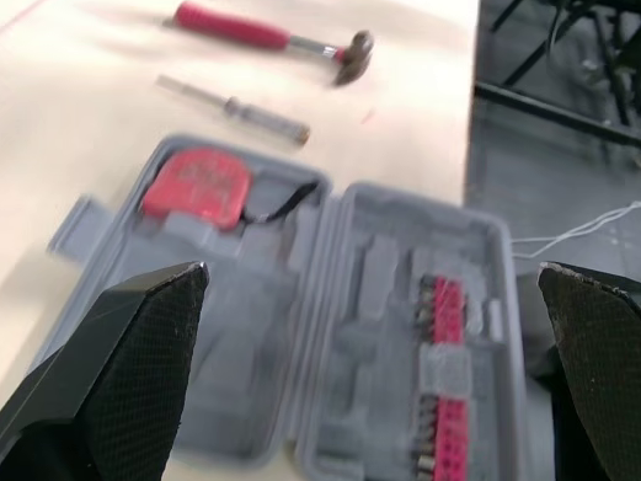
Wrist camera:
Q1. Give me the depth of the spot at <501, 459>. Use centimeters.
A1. 24.9

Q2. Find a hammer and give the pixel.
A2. <257, 33>

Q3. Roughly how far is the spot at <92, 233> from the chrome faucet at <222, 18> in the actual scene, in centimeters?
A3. no chrome faucet in view

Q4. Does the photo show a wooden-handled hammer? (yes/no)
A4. no

